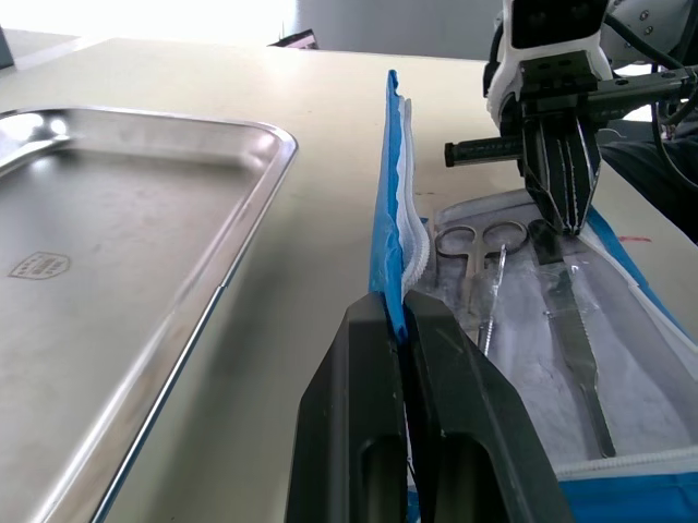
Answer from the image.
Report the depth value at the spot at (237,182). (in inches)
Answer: 11.0 inches
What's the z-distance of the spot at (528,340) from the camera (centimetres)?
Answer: 15.5 centimetres
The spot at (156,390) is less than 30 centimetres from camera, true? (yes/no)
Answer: Yes
